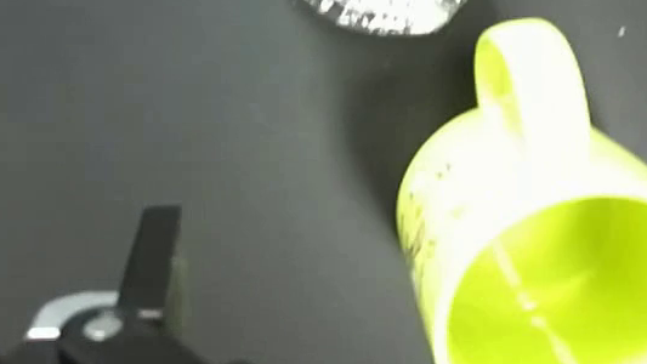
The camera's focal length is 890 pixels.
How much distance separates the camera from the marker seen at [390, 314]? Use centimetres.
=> Not in the image
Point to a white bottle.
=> Not in frame
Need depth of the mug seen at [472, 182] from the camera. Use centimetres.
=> 27.6 centimetres
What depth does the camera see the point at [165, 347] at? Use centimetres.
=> 11.2 centimetres
